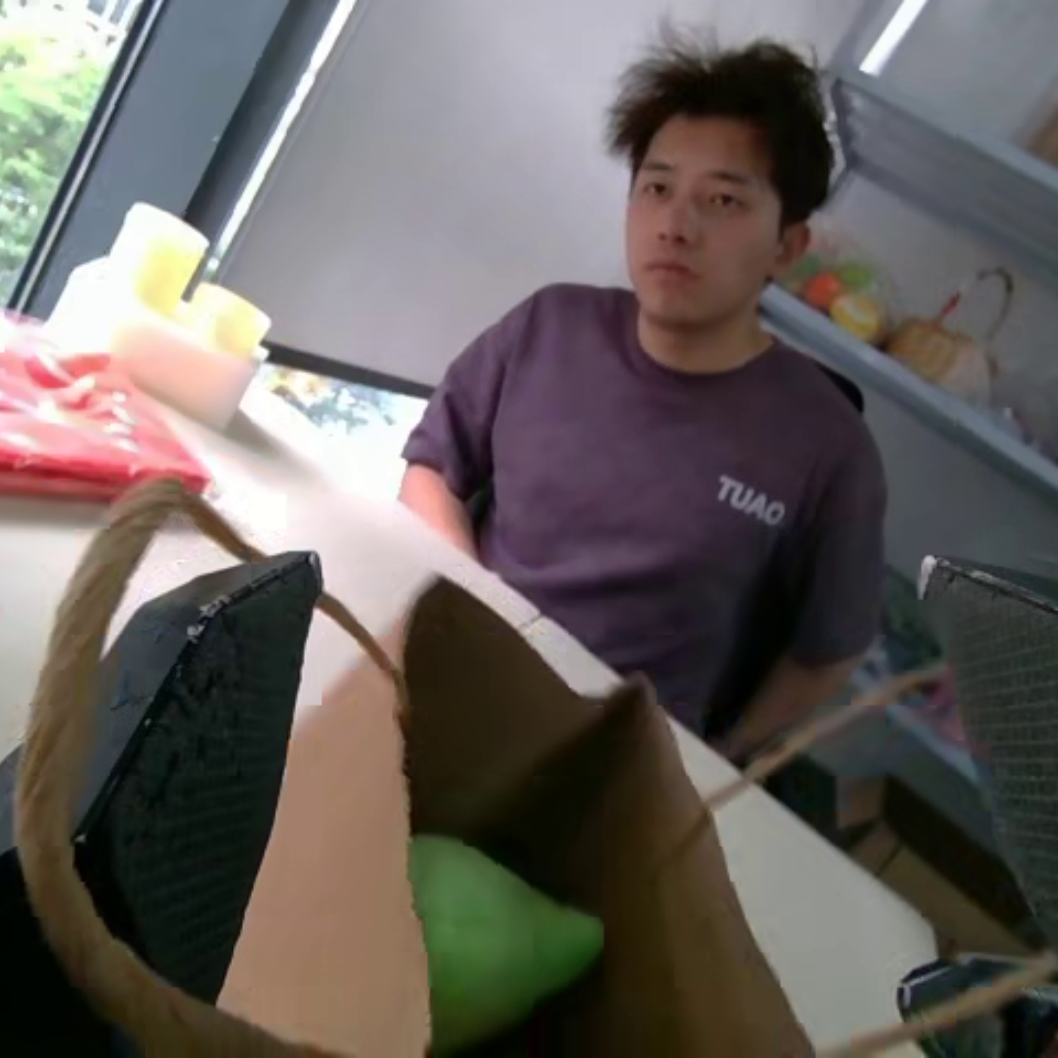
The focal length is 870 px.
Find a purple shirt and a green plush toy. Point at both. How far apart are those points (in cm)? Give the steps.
Purple shirt: pixel (653, 486), depth ≈ 94.0 cm
Green plush toy: pixel (505, 946), depth ≈ 24.0 cm
Offset in the image plane ≈ 21.4 cm
Depth offset = 94.0 - 24.0 = 70.0 cm
Total distance = √(offset in the image plane² + depth offset²) = √(21.4² + 70.0²) = 73.2 cm
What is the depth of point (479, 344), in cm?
104.4
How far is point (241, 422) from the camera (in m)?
0.71
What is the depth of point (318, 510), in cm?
66.4
